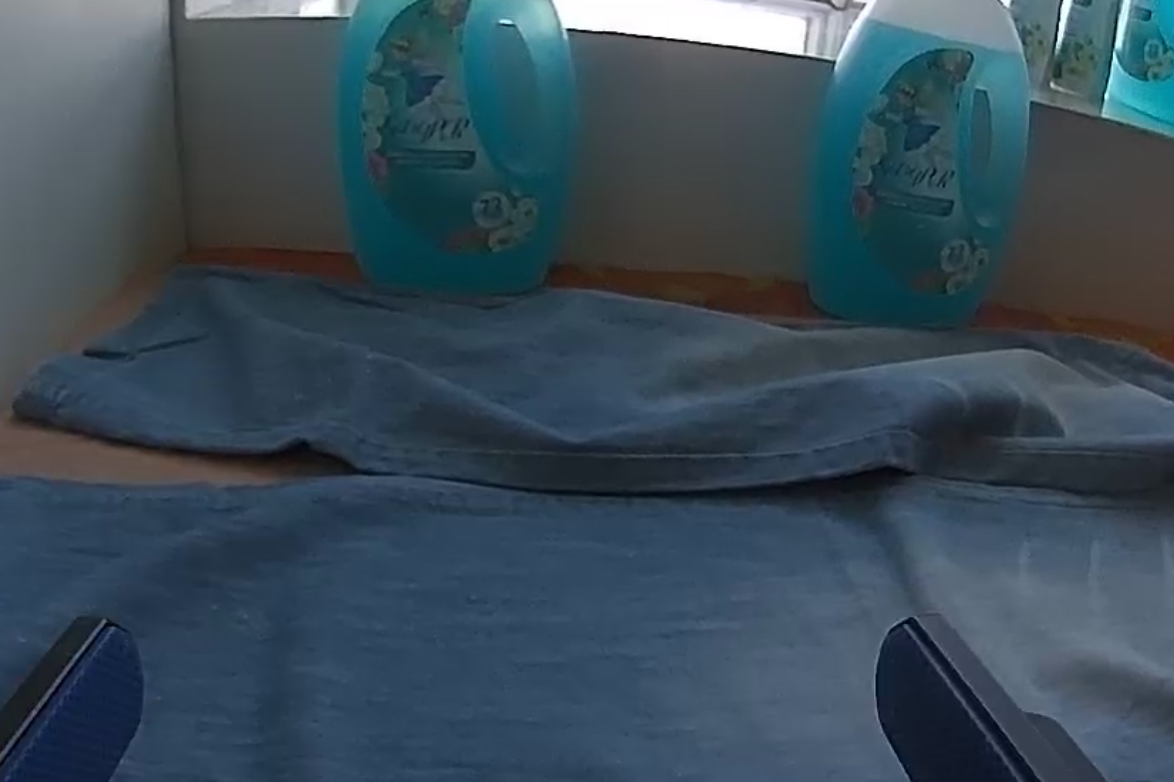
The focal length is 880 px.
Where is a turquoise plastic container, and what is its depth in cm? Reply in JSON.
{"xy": [452, 61], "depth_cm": 55.0}
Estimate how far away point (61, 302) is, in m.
0.546
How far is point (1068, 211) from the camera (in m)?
0.612
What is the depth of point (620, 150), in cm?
63.4
